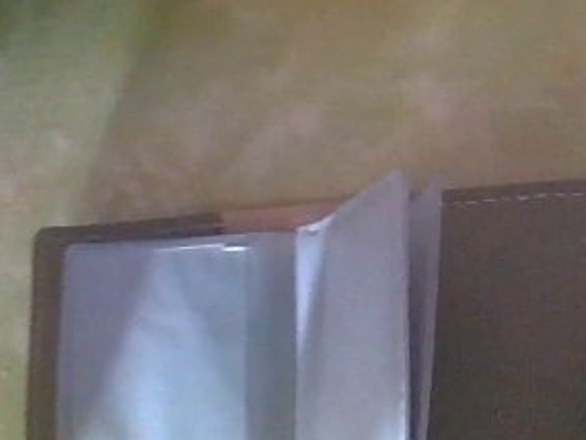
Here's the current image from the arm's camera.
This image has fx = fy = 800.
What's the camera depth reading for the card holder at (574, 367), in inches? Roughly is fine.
5 in

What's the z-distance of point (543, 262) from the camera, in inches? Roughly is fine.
5 in

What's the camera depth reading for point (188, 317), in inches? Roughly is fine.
7 in

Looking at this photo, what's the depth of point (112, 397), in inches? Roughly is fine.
7 in

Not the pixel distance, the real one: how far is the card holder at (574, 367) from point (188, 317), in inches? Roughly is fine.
3 in

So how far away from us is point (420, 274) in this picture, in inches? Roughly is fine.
5 in

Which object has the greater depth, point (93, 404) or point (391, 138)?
Point (93, 404)

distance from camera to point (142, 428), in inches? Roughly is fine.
7 in

